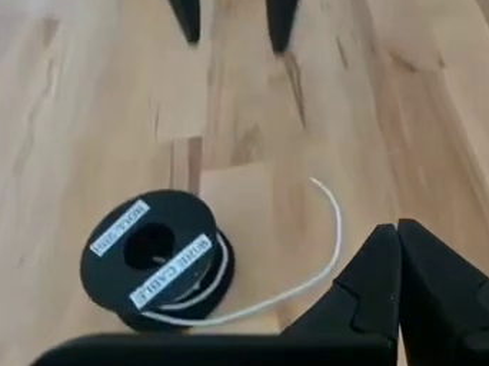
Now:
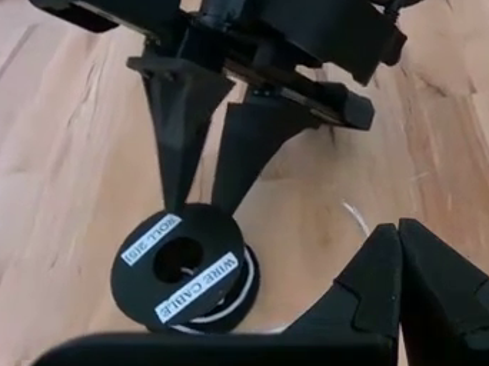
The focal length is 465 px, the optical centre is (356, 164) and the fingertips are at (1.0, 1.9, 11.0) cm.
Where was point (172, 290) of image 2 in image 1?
[145, 275]
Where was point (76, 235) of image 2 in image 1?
[44, 230]
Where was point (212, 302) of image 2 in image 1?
[187, 285]
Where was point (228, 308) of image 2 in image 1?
[204, 292]
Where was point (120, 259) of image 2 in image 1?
[89, 251]
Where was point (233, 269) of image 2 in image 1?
[207, 251]
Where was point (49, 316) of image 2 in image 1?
[21, 313]
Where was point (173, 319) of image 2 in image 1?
[149, 305]
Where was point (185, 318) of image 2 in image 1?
[161, 303]
